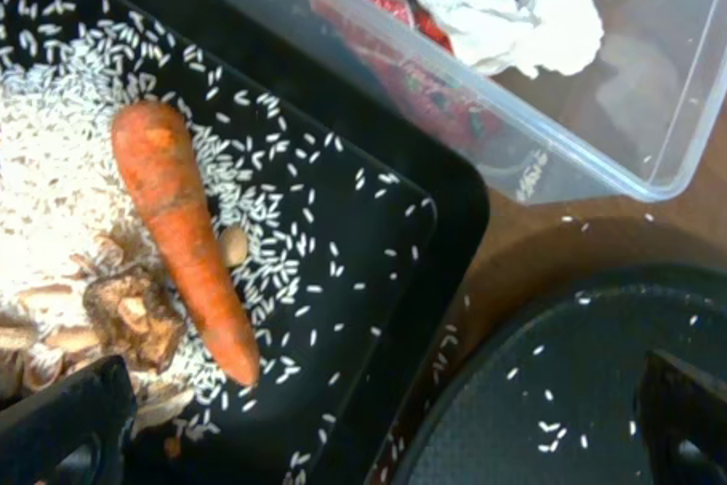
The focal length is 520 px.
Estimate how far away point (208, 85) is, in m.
0.252
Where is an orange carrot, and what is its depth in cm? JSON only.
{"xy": [154, 154], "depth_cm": 21.0}
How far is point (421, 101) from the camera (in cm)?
22.4
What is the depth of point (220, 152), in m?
0.248
